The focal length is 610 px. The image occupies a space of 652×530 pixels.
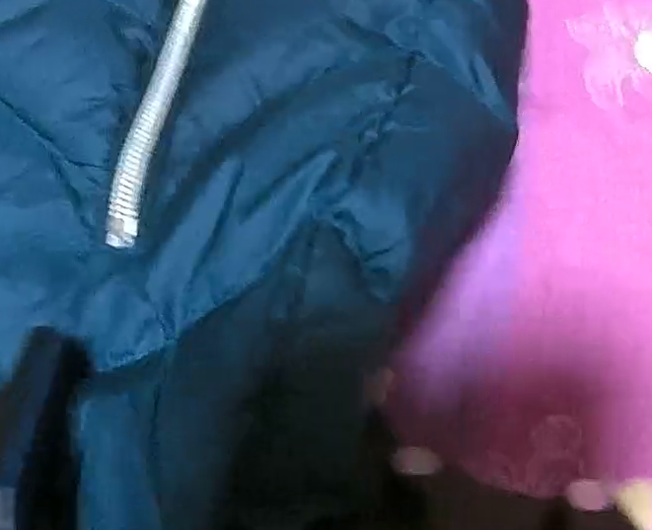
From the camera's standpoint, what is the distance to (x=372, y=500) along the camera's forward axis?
0.291 ft

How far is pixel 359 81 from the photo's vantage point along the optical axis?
14.1 centimetres

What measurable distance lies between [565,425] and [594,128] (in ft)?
0.26

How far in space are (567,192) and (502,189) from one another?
0.060 feet

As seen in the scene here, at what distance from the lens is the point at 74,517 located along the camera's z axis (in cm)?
9.6

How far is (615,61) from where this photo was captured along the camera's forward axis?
0.543 ft

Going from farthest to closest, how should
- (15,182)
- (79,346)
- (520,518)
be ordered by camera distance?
(15,182) → (79,346) → (520,518)

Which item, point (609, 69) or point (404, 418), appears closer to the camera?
point (404, 418)

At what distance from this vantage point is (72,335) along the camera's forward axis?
0.12m

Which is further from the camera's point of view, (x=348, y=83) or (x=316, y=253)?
(x=348, y=83)

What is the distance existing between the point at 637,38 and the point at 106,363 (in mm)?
182

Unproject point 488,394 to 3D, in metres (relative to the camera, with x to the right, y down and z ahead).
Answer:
(0.038, 0.030, 0.133)

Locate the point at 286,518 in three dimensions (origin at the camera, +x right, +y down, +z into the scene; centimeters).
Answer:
(-0.5, 4.3, 9.6)

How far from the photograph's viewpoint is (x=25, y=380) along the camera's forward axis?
9.5cm

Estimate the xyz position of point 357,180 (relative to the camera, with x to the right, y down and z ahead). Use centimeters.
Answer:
(0.7, -1.7, 12.5)

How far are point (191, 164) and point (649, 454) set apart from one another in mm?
131

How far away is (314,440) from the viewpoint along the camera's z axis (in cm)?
10.1

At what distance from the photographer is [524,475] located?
0.412 ft

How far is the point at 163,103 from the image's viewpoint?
0.478ft

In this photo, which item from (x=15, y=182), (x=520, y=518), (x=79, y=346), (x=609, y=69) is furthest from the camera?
(x=609, y=69)

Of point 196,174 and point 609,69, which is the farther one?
point 609,69

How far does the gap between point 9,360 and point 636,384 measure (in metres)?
0.14

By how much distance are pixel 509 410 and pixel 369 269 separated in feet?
0.16
